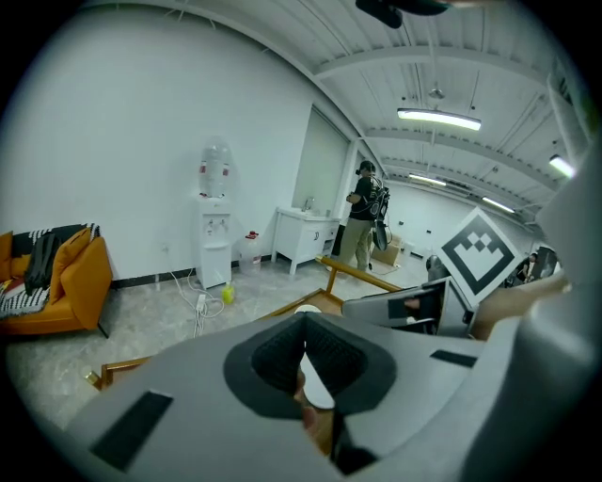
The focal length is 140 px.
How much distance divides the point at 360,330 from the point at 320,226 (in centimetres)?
188.9

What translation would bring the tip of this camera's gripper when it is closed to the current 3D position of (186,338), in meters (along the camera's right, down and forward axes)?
(-0.774, 0.601, 0.583)

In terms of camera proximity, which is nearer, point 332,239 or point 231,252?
point 231,252

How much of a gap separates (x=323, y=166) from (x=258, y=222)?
159.4 cm

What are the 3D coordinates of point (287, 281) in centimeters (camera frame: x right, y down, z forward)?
(-15.3, 47.3, 167.4)

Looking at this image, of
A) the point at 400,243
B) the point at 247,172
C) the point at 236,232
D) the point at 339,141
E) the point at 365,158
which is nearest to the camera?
the point at 247,172

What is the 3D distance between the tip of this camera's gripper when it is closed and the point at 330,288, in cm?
42.8

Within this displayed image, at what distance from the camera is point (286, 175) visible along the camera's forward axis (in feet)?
5.838

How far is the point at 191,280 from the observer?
48.67 inches

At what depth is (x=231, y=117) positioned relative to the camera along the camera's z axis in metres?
1.025

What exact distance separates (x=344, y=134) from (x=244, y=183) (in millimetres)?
2483

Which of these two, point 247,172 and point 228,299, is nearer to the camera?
point 228,299

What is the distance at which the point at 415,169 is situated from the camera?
10.349ft

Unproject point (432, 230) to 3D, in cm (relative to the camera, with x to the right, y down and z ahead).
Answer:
(458.6, -41.1, 385.7)

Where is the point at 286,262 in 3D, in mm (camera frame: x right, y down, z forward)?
(-208, 310, 2146)

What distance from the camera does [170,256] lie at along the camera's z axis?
1090 millimetres

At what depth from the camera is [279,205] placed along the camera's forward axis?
1.870 meters

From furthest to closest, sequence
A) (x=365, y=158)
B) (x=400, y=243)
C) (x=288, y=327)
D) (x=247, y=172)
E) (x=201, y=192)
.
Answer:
(x=365, y=158) → (x=400, y=243) → (x=247, y=172) → (x=201, y=192) → (x=288, y=327)

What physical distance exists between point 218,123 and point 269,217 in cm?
119.9

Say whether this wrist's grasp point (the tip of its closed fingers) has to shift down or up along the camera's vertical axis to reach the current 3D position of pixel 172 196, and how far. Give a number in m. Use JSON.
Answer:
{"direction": "up", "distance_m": 0.450}

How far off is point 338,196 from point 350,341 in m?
3.270

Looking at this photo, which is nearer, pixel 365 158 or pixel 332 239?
pixel 332 239

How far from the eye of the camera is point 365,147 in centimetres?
305.3

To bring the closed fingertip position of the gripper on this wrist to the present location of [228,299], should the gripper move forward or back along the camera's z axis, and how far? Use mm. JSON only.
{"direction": "forward", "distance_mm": 1001}

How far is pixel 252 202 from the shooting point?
1.560 meters

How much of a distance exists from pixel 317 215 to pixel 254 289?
1.469 m

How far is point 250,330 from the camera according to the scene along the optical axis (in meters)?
0.071
